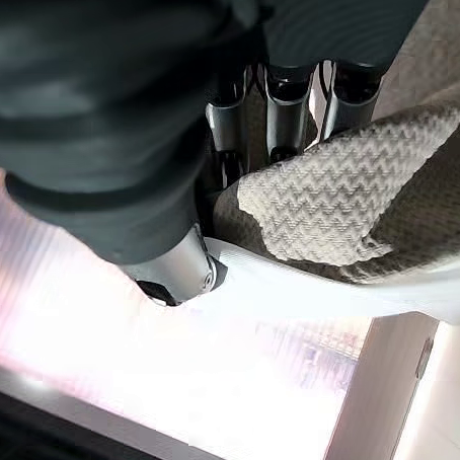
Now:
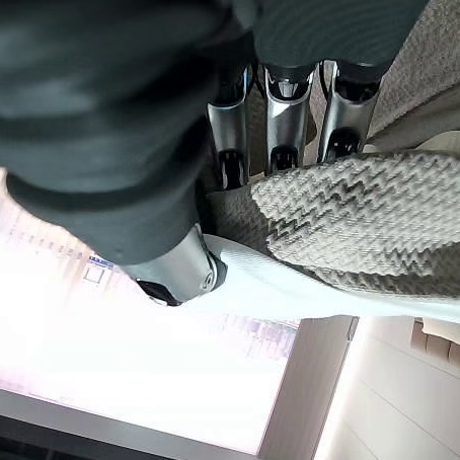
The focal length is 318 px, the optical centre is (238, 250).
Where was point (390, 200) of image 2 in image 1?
moved
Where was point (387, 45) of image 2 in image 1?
on the gripper
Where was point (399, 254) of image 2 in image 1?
moved
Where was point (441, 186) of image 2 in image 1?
moved
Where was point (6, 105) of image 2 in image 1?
on the gripper
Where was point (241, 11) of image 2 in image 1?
on the gripper
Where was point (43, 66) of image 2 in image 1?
on the gripper
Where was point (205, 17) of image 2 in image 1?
on the gripper
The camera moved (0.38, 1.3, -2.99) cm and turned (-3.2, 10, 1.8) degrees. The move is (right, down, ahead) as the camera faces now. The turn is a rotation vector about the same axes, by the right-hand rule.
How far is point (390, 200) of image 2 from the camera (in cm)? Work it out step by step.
In image 1: it moved, so can't triangulate
Estimated depth: about 8.7 cm
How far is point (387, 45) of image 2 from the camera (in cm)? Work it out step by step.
In image 1: it moves with the camera, so can't triangulate
Estimated depth: about 7.4 cm
